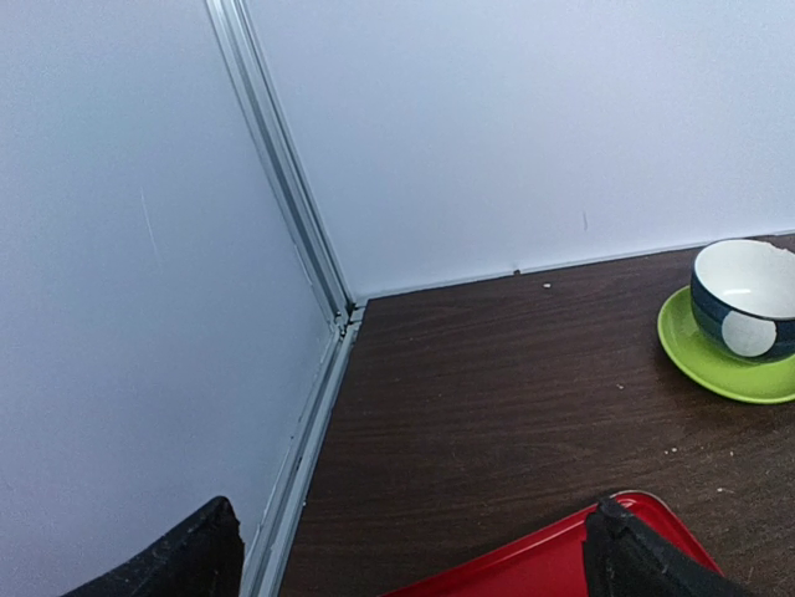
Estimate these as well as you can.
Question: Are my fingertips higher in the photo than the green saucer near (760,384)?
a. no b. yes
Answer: a

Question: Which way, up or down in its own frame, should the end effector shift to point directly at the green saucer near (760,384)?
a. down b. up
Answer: a

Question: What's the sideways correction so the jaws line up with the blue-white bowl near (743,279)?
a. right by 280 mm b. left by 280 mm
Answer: a

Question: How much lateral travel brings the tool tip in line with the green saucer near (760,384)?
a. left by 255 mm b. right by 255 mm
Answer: b

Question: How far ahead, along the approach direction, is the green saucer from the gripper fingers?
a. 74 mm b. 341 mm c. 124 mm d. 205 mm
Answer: c

